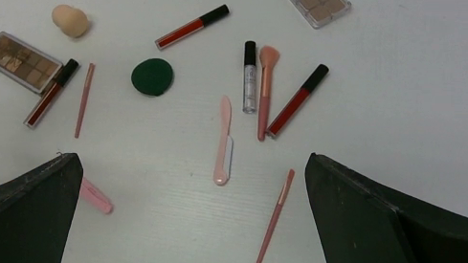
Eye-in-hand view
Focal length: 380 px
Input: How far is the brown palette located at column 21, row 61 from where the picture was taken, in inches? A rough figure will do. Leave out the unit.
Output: 20
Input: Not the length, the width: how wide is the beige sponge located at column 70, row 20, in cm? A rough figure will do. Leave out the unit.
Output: 5
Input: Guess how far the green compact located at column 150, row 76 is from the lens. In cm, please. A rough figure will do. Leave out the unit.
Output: 46
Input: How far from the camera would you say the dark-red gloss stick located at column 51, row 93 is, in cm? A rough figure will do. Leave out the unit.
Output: 48
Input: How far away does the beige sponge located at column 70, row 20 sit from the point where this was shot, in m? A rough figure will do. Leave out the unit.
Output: 0.49
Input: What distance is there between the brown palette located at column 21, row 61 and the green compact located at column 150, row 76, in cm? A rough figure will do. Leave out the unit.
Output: 19
